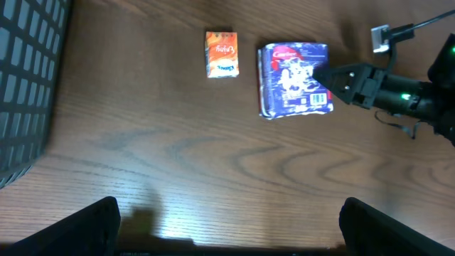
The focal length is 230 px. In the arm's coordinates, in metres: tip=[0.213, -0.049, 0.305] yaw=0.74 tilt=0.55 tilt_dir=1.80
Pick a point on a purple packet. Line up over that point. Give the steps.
Purple packet: pixel (294, 95)
Spot straight below the gripper: (174, 149)
Error right in the image ≈ 0.198 m
Error up in the image ≈ 0.098 m
Image right, in the arm's axes = (cos(yaw), sin(yaw)) = (cos(0.74), sin(0.74)) = (0.738, 0.674)
Image up, in the arm's axes = (-sin(yaw), cos(yaw)) = (-0.674, 0.738)
Move = error right × image right + error up × image up = 0.198 × (0.738, 0.674) + 0.098 × (-0.674, 0.738) = (0.080, 0.206) m
New position = tip + move = (0.213, -0.049) + (0.080, 0.206) = (0.293, 0.157) m
Distance to move = √(0.080² + 0.206²) = 0.221 m
Already lined up (within 0.02 m)? 0.221 ≥ 0.02, so no
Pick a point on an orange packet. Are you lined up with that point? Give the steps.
Orange packet: pixel (222, 57)
Spot straight below the gripper: (174, 149)
Error right in the image ≈ 0.072 m
Error up in the image ≈ 0.158 m
Image right, in the arm's axes = (cos(yaw), sin(yaw)) = (cos(0.74), sin(0.74)) = (0.738, 0.674)
Image up, in the arm's axes = (-sin(yaw), cos(yaw)) = (-0.674, 0.738)
Move = error right × image right + error up × image up = 0.072 × (0.738, 0.674) + 0.158 × (-0.674, 0.738) = (-0.053, 0.165) m
New position = tip + move = (0.213, -0.049) + (-0.053, 0.165) = (0.160, 0.116) m
Distance to move = √((-0.053)² + 0.165²) = 0.173 m
Lined up (within 0.02 m)? 0.173 ≥ 0.02, so no
